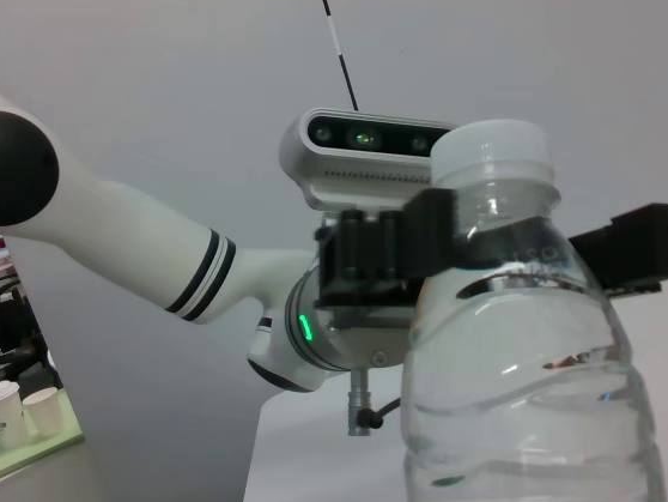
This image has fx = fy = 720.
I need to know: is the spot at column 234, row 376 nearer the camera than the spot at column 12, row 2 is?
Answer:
No.
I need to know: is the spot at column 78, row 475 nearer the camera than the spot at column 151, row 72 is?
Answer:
No.
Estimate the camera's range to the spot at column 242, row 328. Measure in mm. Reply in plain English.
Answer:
I'd say 832 millimeters.
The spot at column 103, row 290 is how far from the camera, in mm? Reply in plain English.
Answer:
Looks like 805 millimeters.
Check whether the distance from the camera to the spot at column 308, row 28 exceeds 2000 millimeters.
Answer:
No.
